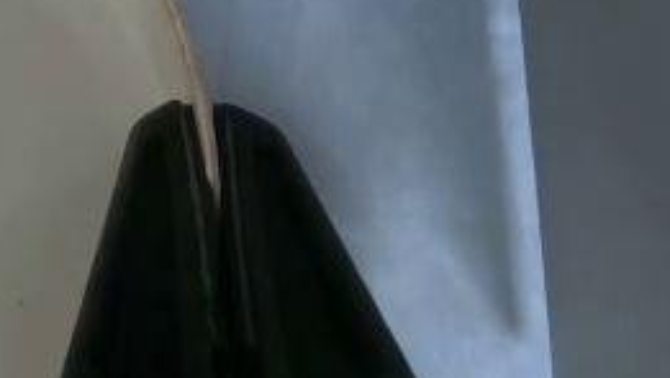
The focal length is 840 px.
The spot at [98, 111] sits 14.2 centimetres from the camera.
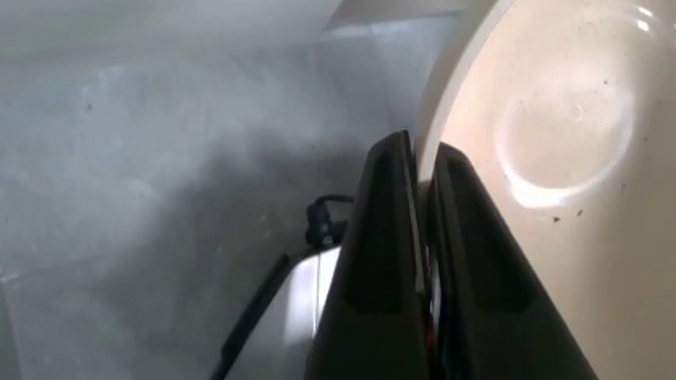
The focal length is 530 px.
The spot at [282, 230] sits 76.4 centimetres from the camera.
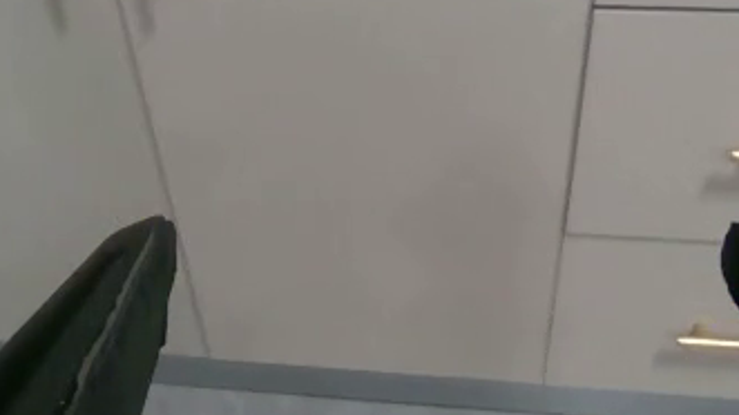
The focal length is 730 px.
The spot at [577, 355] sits 73.2 centimetres from the camera.
